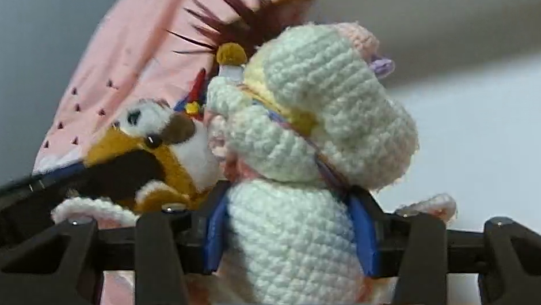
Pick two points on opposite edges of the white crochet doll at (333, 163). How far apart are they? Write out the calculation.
Physical size ~ 5.0 cm
Endpoints: (239, 170), (411, 158)
Size in pixels = sqrt((411 - 239)**2 + (170 - 158)**2) = 172 px
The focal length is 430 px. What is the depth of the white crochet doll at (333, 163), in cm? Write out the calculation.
Depth = focal length * physical size / size in pixels = 430 * 5.0 / 172 = 12.5 cm
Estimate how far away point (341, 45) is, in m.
0.119
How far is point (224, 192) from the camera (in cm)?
12.1
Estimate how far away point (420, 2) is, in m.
0.303
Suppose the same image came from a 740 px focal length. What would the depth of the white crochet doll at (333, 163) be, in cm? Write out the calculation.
Depth = focal length * physical size / size in pixels = 740 * 5.0 / 172 = 21.5 cm
